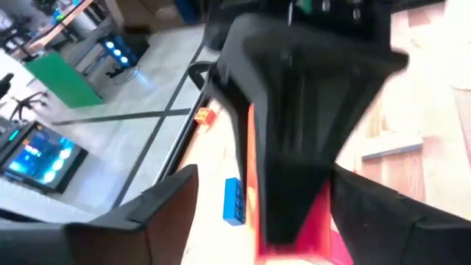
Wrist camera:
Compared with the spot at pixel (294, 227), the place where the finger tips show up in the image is higher.
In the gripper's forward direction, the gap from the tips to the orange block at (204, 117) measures 40.3cm.
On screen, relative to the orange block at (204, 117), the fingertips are lower.
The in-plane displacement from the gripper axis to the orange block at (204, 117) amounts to 8.3cm to the left and 8.6cm down.
